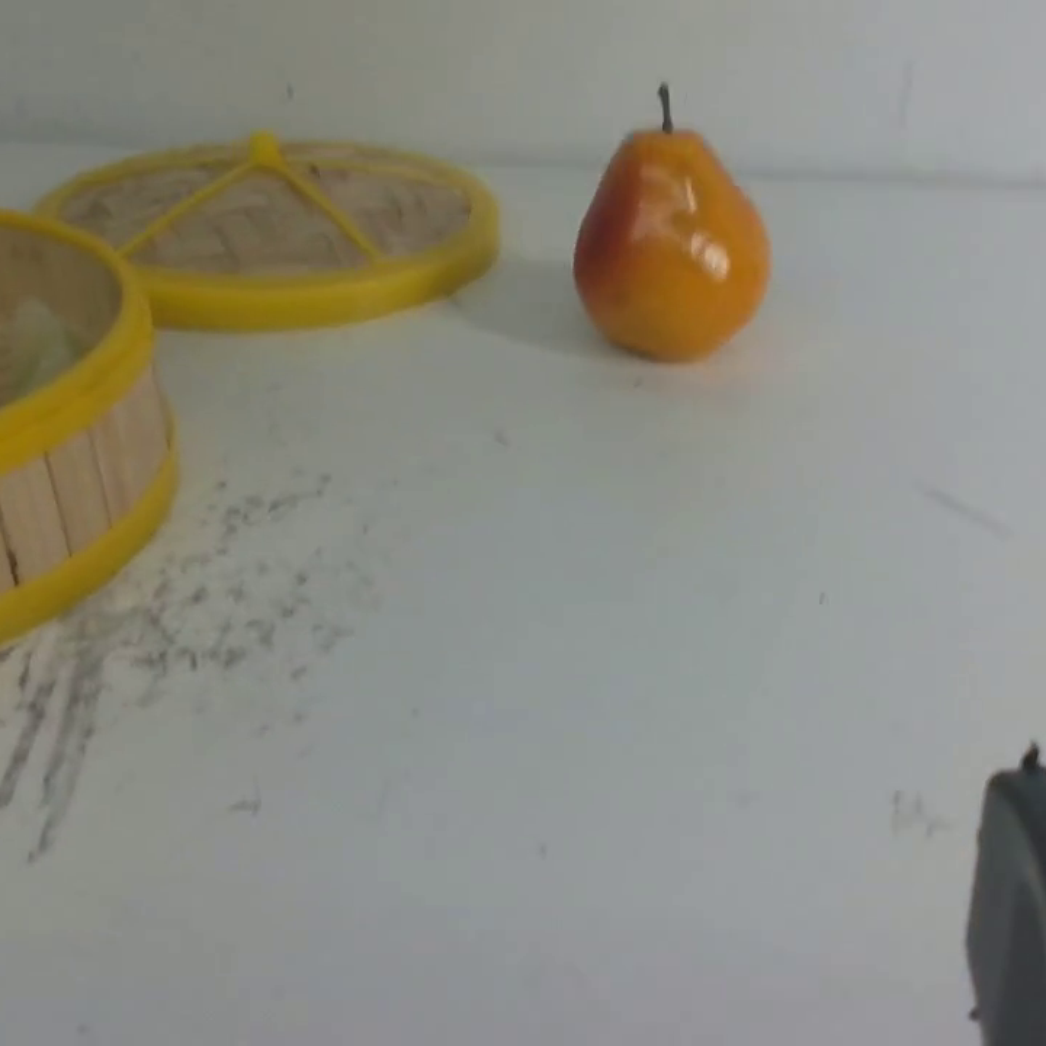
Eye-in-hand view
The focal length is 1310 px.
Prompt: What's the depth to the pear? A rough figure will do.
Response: 0.48 metres.

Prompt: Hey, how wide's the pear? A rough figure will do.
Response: Something like 0.07 metres.

